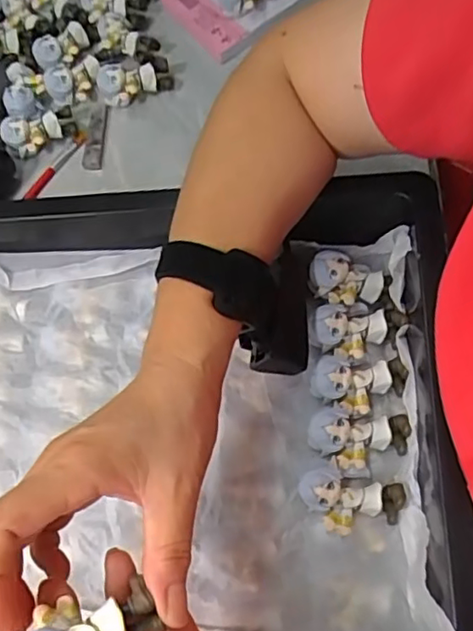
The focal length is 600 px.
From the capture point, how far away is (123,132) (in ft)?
1.786

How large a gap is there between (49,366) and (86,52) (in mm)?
293

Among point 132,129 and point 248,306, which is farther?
point 132,129

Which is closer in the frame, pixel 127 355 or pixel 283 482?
pixel 283 482

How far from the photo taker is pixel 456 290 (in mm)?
263

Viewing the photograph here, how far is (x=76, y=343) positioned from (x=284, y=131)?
218 mm

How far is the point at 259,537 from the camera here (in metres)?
0.366

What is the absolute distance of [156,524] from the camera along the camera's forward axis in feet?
0.824

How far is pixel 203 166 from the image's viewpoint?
0.344m

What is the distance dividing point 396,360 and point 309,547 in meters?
0.134

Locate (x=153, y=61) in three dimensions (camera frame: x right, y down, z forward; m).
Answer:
(-0.070, -0.216, 0.541)

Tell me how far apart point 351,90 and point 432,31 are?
0.059m

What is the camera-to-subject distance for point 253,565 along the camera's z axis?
1.181 feet

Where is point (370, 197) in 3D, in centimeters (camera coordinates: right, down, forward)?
(8.7, -7.6, 39.0)

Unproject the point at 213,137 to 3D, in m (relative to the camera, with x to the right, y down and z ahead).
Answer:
(-0.013, -0.099, 0.347)

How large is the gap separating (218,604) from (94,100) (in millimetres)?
428

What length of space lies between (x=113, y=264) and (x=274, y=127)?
7.05 inches

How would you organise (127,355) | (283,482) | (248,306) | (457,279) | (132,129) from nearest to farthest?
(457,279) < (248,306) < (283,482) < (127,355) < (132,129)

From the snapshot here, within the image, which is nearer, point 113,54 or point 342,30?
point 342,30

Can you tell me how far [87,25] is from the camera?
559 millimetres

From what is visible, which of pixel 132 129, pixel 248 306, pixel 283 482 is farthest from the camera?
pixel 132 129

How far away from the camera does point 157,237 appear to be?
442 millimetres

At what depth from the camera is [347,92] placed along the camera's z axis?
0.323 meters
